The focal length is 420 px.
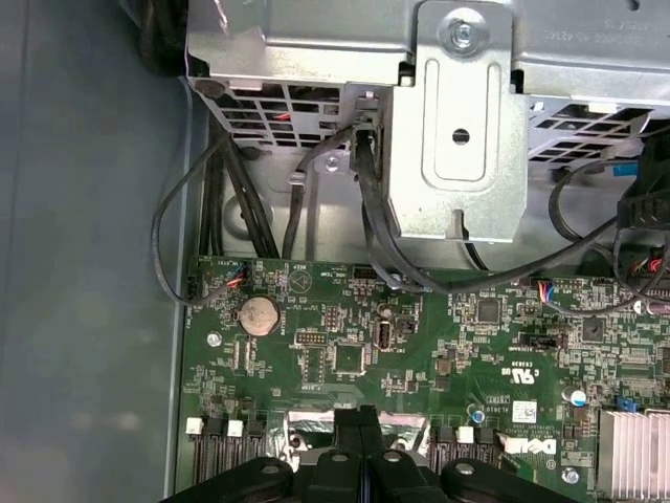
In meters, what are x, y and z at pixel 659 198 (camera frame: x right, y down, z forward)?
(0.128, -0.022, 0.161)

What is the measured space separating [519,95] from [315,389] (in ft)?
0.54

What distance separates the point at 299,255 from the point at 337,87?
0.354 feet

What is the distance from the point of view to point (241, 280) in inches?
8.07

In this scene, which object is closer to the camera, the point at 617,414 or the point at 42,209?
the point at 42,209

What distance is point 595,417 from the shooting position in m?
0.22

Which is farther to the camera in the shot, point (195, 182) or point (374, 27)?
point (195, 182)

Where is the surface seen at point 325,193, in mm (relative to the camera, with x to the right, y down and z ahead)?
(-4, -36, 238)

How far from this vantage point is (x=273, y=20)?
0.14m

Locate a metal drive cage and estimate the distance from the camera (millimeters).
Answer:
(455, 115), 143 millimeters

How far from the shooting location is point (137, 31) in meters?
0.16

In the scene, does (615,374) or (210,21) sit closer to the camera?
(210,21)

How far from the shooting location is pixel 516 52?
0.15m

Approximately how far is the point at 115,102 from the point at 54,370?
0.303 feet

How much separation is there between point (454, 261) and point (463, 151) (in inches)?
4.09

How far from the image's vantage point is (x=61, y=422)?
125 mm

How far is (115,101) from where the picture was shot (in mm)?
147

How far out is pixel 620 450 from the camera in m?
0.21
